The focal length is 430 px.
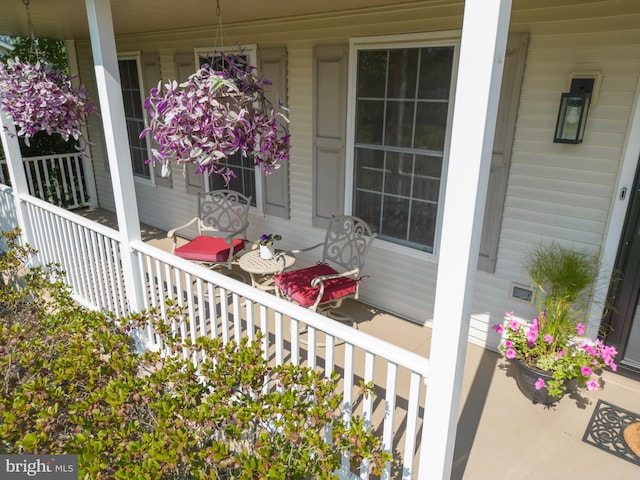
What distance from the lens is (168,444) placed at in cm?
163

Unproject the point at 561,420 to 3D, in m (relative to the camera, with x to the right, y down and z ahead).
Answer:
(1.54, 1.15, 2.72)

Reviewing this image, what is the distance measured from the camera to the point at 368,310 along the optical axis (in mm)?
4066

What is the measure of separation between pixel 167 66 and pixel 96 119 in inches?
89.2

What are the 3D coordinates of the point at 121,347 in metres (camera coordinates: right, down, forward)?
(-1.03, 0.56, 2.22)

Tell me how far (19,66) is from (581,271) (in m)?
4.20

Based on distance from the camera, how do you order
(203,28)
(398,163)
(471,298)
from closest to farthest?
(471,298) → (398,163) → (203,28)

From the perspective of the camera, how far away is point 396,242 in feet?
12.7

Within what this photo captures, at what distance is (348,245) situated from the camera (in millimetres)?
3889

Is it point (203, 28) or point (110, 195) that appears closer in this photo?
point (203, 28)

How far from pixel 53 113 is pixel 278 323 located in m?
2.46

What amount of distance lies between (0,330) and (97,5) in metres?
1.93

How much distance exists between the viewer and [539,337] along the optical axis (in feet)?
9.40

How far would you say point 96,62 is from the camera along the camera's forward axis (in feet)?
8.46

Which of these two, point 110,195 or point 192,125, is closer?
point 192,125

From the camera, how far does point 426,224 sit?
143 inches

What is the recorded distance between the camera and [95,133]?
6.96 meters

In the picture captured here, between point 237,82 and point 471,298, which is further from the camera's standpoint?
point 237,82

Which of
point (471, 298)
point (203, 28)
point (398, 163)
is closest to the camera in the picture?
point (471, 298)

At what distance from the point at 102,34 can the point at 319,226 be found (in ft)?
8.02

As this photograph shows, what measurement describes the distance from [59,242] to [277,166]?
8.85 feet

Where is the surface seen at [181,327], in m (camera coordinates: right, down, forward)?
(-0.98, 0.62, 3.03)

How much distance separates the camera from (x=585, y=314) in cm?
299
